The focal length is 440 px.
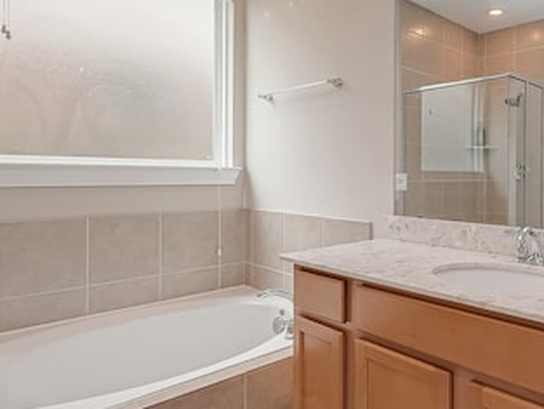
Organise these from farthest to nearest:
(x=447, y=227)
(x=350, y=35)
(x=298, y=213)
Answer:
(x=298, y=213) → (x=350, y=35) → (x=447, y=227)

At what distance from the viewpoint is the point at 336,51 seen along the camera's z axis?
81.4 inches

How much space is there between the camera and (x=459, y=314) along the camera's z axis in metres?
1.00

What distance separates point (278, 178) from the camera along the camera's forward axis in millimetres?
2521

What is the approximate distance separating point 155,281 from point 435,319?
1.77 meters

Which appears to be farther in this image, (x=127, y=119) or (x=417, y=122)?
(x=127, y=119)

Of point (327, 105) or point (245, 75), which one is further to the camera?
point (245, 75)

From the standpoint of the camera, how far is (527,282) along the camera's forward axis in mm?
1227

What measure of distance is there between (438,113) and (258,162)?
1274 mm

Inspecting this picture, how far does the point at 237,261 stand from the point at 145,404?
51.8 inches

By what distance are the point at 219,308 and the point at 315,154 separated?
0.97 m

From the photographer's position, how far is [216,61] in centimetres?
276

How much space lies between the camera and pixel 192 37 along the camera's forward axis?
105 inches

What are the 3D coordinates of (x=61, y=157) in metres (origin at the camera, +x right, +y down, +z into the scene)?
(-0.95, -0.24, 2.37)

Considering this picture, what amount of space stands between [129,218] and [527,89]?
1972 mm

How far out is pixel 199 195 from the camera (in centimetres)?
265

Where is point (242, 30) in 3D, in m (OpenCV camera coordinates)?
(-0.15, -1.07, 2.73)

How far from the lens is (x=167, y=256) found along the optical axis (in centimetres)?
257

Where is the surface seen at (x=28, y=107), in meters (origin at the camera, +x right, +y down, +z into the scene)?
(-1.06, -0.46, 2.30)

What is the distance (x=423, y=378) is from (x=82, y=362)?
1641mm

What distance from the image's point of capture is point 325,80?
6.95 feet

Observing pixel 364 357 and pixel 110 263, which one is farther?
pixel 110 263

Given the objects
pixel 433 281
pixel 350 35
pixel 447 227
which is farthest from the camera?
pixel 350 35
